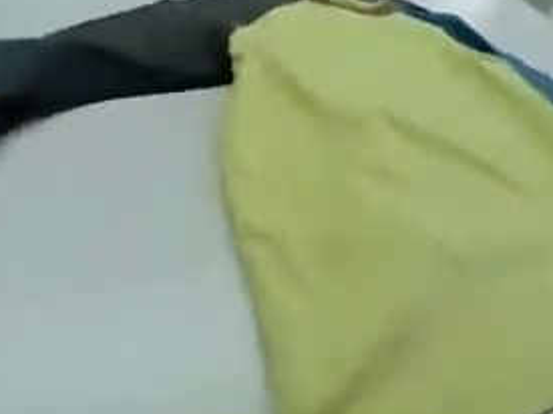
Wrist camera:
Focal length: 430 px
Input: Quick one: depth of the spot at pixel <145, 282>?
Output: It's roughly 16.2 centimeters from the lens.
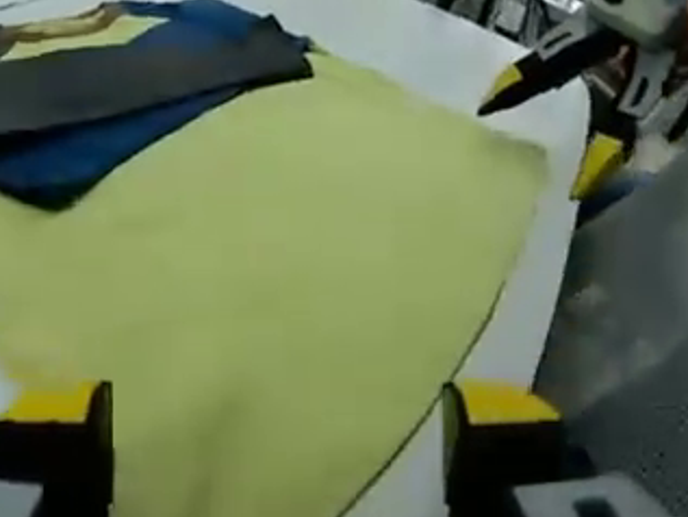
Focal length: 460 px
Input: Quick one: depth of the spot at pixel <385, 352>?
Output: It's roughly 18.8 centimeters from the lens.
